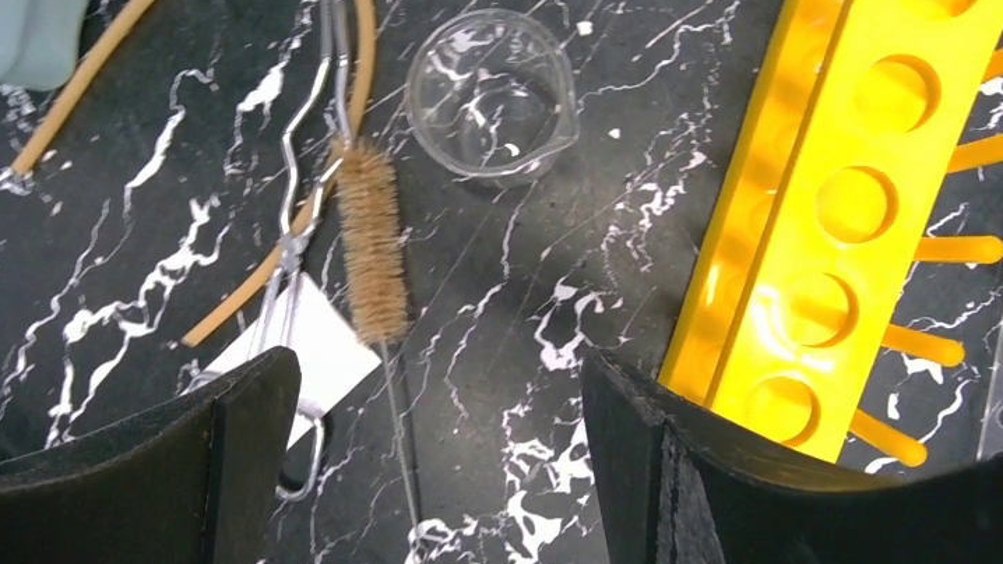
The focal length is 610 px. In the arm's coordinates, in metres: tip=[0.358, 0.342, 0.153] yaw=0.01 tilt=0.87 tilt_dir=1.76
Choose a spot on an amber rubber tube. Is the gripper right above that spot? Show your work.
Amber rubber tube: at (56, 122)
Where the gripper would land: (506, 322)
Gap right in the picture ≈ -0.233 m
Gap up in the picture ≈ 0.103 m
Picture right, in the arm's axes = (cos(yaw), sin(yaw)) = (cos(0.01), sin(0.01)) = (1.000, 0.010)
Picture up, in the arm's axes = (-sin(yaw), cos(yaw)) = (-0.010, 1.000)
Move = gap right · picture right + gap up · picture up = -0.233 · (1.000, 0.010) + 0.103 · (-0.010, 1.000) = (-0.234, 0.101) m
New position = tip + move = (0.358, 0.342) + (-0.234, 0.101) = (0.124, 0.443) m
Distance to move = √((-0.234)² + 0.101²) = 0.255 m
Lined up (within 0.02 m)? 0.255 ≥ 0.02, so no
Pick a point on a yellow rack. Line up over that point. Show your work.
Yellow rack: at (852, 200)
Where the gripper would land: (506, 322)
Gap right in the picture ≈ 0.113 m
Gap up in the picture ≈ 0.042 m
Picture right, in the arm's axes = (cos(yaw), sin(yaw)) = (cos(0.01), sin(0.01)) = (1.000, 0.010)
Picture up, in the arm's axes = (-sin(yaw), cos(yaw)) = (-0.010, 1.000)
Move = gap right · picture right + gap up · picture up = 0.113 · (1.000, 0.010) + 0.042 · (-0.010, 1.000) = (0.113, 0.043) m
New position = tip + move = (0.358, 0.342) + (0.113, 0.043) = (0.471, 0.385) m
Distance to move = √(0.113² + 0.043²) = 0.121 m
Lined up to begin with (within 0.02 m)? 0.121 ≥ 0.02, so no
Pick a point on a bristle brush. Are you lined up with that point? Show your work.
Bristle brush: at (372, 242)
Where the gripper would land: (506, 322)
Gap right in the picture ≈ -0.057 m
Gap up in the picture ≈ 0.037 m
Picture right, in the arm's axes = (cos(yaw), sin(yaw)) = (cos(0.01), sin(0.01)) = (1.000, 0.010)
Picture up, in the arm's axes = (-sin(yaw), cos(yaw)) = (-0.010, 1.000)
Move = gap right · picture right + gap up · picture up = -0.057 · (1.000, 0.010) + 0.037 · (-0.010, 1.000) = (-0.057, 0.036) m
New position = tip + move = (0.358, 0.342) + (-0.057, 0.036) = (0.301, 0.378) m
Distance to move = √((-0.057)² + 0.036²) = 0.067 m
Lined up (within 0.02 m)? 0.067 ≥ 0.02, so no
